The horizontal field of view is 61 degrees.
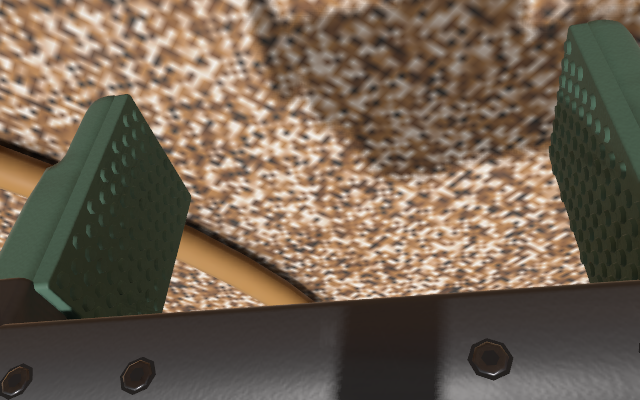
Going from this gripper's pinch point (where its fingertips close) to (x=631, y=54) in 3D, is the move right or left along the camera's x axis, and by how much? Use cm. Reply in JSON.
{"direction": "right", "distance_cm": 4.9}

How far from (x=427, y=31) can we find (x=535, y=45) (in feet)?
0.171

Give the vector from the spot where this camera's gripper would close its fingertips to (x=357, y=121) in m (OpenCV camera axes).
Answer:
(0.014, -0.025, 0.166)

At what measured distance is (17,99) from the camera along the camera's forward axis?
294mm

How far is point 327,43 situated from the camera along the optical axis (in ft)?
0.850

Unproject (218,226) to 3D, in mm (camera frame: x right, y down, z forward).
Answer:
(-71, 18, 375)

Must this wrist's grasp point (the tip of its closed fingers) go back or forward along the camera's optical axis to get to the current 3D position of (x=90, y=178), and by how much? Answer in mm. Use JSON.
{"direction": "back", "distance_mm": 22}

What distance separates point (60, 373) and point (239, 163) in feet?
0.849

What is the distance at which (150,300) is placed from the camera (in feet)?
0.404

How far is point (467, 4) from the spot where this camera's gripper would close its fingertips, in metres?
0.144

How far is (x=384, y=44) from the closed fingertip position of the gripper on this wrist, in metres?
0.142

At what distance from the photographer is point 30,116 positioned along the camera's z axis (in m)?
0.303

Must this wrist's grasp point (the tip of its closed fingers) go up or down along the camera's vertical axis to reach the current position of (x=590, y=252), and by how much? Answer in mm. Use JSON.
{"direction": "down", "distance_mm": 28}

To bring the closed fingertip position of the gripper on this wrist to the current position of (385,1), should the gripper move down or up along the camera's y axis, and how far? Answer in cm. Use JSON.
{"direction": "up", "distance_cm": 7.1}

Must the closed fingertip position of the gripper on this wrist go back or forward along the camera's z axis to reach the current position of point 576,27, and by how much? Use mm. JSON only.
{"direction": "back", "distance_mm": 25}

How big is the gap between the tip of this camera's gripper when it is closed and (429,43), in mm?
146

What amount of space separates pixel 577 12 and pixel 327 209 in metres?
0.183

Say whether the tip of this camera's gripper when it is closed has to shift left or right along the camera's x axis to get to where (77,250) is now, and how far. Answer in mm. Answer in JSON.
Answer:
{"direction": "left", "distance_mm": 52}

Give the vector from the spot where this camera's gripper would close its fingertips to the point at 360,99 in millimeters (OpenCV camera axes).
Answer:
(15, -35, 154)

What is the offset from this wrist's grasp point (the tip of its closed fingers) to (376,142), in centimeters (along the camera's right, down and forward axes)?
(2.6, -1.5, 17.8)
